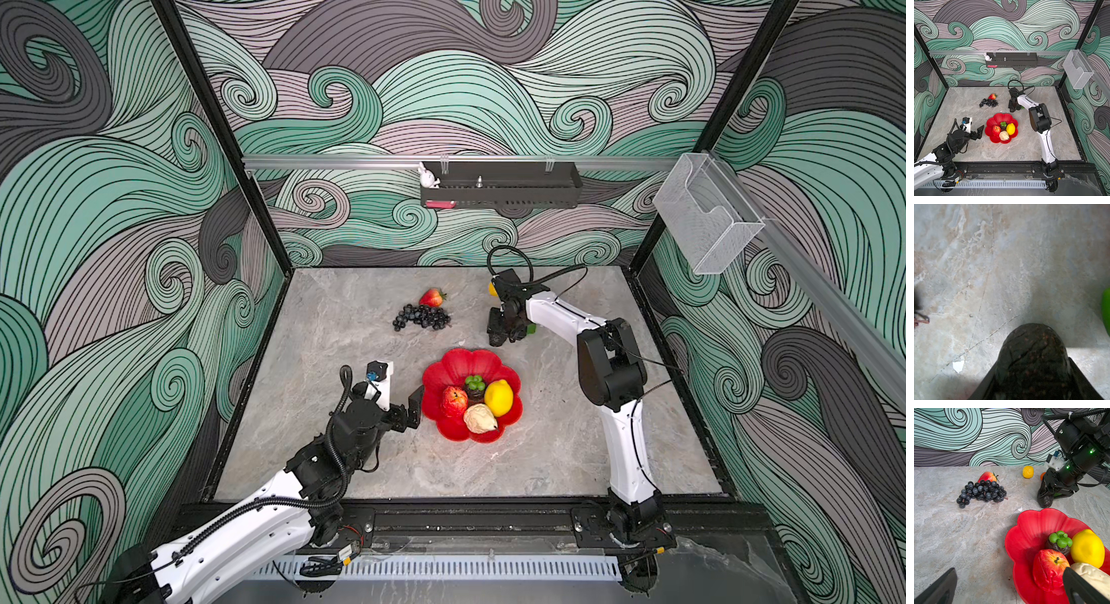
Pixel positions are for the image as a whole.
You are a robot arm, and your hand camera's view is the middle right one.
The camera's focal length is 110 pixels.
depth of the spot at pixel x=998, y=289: 0.12 m
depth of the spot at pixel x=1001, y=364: 0.07 m
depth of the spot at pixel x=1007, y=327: 0.12 m
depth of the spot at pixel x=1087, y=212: 0.08 m
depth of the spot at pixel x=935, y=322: 0.16 m
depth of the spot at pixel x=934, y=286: 0.15 m
